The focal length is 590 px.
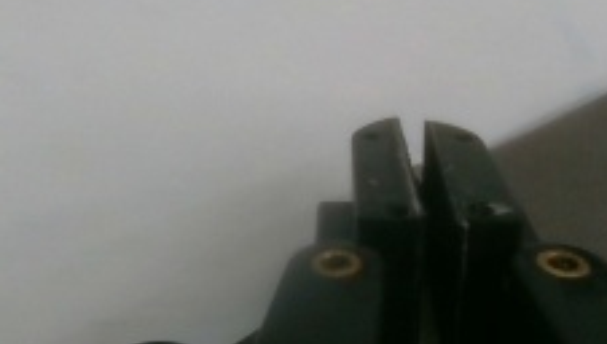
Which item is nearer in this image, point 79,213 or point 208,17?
point 79,213

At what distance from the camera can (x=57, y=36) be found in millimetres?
130

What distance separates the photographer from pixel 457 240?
0.075m

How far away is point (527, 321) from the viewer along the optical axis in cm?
6.8

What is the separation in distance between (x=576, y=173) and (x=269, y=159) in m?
0.080

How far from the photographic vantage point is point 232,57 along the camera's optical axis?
0.138m

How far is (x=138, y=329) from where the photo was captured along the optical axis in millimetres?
104

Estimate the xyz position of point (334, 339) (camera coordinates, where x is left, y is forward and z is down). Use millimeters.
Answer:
(-3, 61, 17)

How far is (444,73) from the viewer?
0.153 meters

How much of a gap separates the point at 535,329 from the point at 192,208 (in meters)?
0.072

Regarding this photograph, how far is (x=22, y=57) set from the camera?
0.125m

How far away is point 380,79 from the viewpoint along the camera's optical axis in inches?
5.76

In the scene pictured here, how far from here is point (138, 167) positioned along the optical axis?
4.69 inches

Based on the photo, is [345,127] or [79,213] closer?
[79,213]

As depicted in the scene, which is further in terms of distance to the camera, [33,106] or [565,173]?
[565,173]

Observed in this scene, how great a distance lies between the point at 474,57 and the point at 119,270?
10.7 cm

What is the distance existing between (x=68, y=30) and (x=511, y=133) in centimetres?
10.8

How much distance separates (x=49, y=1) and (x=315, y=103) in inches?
2.50

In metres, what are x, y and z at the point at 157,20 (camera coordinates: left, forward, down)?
(0.034, 0.139, -0.036)

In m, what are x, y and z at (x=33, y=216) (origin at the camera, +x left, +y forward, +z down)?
(0.048, 0.110, 0.008)

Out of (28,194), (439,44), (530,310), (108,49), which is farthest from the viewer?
(439,44)

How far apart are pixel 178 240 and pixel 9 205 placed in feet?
0.100

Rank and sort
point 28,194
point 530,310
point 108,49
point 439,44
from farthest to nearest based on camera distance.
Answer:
1. point 439,44
2. point 108,49
3. point 28,194
4. point 530,310
